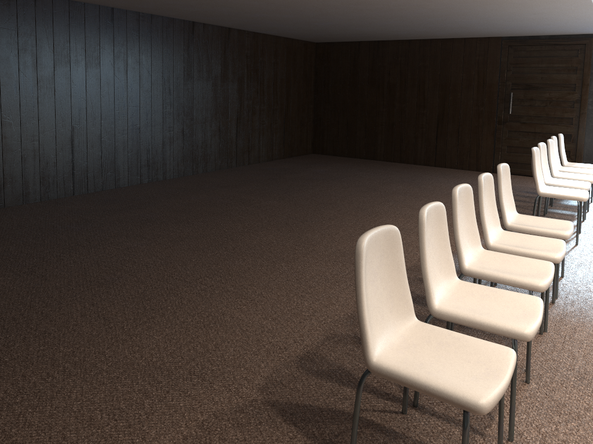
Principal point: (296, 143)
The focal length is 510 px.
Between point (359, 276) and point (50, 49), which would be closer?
point (359, 276)

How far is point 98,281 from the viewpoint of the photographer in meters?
3.71

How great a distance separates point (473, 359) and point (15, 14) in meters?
5.89

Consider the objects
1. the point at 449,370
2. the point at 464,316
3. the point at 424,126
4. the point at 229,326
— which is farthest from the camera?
the point at 424,126

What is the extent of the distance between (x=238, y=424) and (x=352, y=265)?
216 cm

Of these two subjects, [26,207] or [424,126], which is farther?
[424,126]

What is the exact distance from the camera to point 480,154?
30.7ft

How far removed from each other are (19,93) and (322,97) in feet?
21.3

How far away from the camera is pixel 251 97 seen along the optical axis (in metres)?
9.38

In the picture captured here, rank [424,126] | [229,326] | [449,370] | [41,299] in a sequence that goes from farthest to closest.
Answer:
[424,126] → [41,299] → [229,326] → [449,370]

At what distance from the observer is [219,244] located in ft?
15.3

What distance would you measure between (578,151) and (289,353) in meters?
7.50

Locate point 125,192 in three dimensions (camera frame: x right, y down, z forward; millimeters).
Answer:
(-2290, 652, 6815)

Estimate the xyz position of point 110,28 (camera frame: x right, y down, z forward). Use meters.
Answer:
(-2.49, -1.55, 6.78)

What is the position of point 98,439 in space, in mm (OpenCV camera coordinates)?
(-809, 1209, 2071)

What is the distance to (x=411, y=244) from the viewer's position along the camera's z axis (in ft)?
15.8

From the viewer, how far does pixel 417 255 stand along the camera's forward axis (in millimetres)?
4510

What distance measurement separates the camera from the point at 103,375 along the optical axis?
99.4 inches

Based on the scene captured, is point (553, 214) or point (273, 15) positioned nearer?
point (553, 214)

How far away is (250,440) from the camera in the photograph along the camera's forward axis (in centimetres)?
209

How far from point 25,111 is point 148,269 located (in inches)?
122

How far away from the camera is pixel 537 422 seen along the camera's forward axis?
2254 millimetres

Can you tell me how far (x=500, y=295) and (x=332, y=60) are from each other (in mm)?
8822
